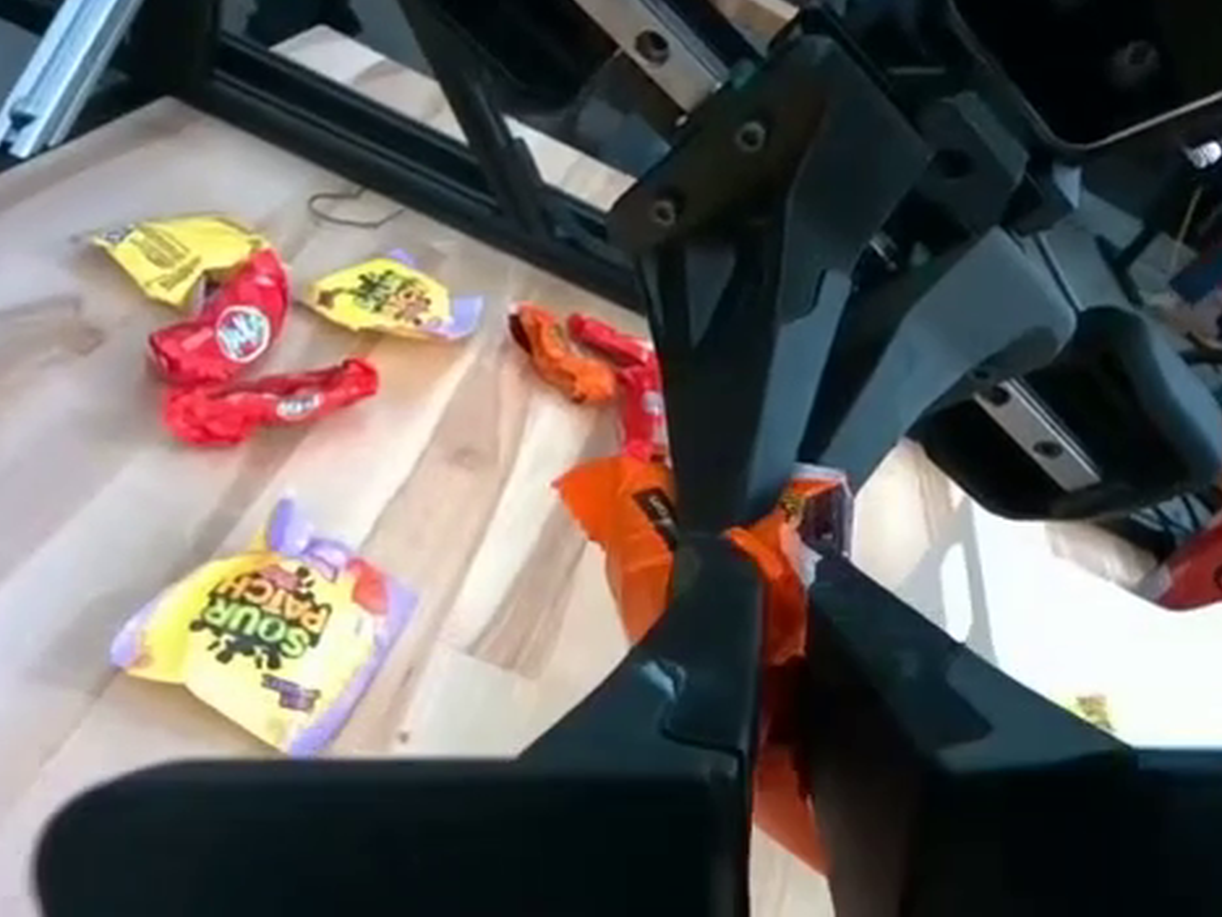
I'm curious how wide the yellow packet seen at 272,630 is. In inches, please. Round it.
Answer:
approx. 3 inches
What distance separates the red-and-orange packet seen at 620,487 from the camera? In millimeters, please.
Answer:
approx. 135 millimeters
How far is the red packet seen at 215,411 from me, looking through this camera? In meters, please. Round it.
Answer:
approx. 0.34 meters
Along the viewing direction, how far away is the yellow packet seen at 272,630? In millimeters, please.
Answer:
approx. 283 millimeters
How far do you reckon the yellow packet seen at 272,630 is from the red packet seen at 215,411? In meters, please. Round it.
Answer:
approx. 0.11 meters
